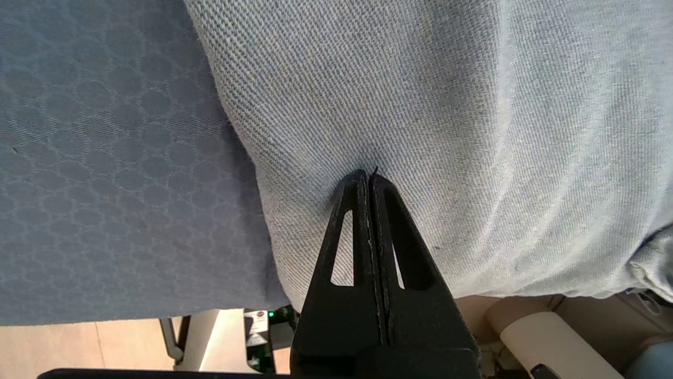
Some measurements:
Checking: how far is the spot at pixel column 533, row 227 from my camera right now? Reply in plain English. I'd say 17.3 cm.
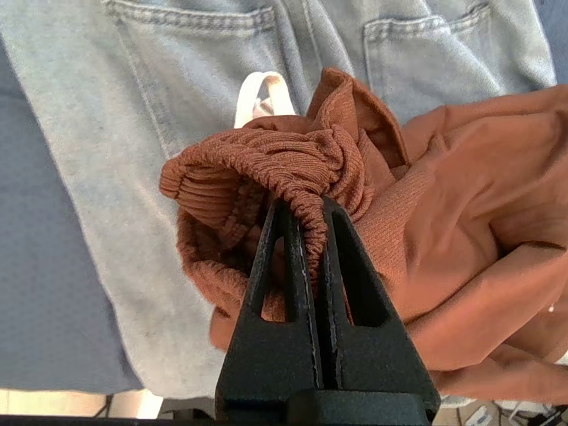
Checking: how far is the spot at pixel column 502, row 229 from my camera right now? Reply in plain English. I'd say 33.8 cm.
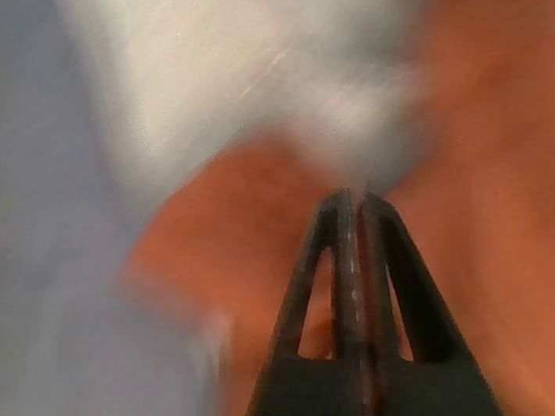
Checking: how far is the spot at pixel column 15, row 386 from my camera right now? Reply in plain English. I'd say 30.2 cm.
